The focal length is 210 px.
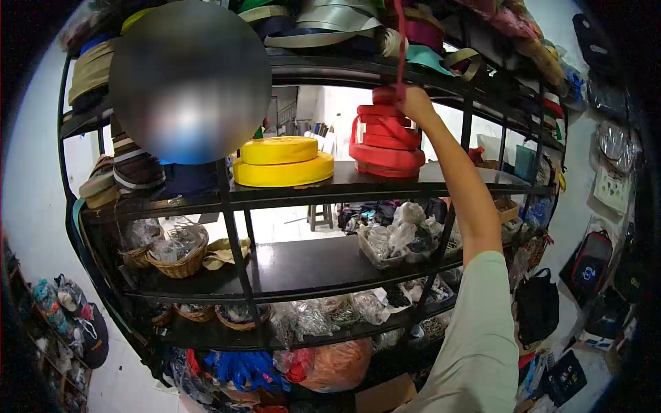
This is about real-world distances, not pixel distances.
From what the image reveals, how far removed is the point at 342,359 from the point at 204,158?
2.569 feet

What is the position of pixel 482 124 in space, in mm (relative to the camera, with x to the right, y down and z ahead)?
(1212, -723, 1218)

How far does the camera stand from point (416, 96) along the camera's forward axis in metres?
0.361

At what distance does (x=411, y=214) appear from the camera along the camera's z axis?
608mm

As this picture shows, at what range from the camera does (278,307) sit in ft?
2.109

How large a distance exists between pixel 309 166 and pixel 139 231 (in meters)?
0.632

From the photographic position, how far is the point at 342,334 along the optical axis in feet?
2.267

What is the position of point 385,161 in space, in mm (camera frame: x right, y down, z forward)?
(129, -124, 458)

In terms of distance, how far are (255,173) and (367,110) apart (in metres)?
0.314

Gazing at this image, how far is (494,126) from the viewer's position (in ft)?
4.036

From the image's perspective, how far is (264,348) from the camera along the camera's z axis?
0.620 m

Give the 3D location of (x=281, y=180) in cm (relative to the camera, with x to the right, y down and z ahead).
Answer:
(-8.9, -6.9, 39.6)

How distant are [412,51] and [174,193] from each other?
59.6 cm

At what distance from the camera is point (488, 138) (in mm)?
1142

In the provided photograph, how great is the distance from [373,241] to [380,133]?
0.319m

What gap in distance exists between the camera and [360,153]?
48.2cm

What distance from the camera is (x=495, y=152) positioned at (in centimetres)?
113.4
